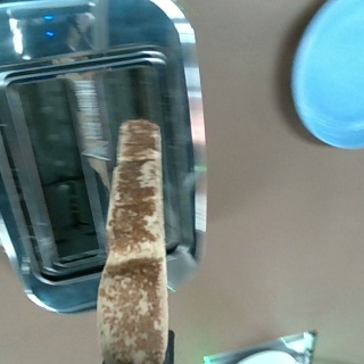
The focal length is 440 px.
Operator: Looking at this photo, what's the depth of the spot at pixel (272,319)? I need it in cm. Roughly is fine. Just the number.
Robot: 69
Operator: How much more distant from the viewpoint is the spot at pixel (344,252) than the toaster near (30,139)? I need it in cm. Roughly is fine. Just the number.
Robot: 39
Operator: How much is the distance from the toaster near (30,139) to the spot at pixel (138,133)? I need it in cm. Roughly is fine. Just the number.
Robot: 11
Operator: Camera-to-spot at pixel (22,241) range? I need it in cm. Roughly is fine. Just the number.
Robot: 31
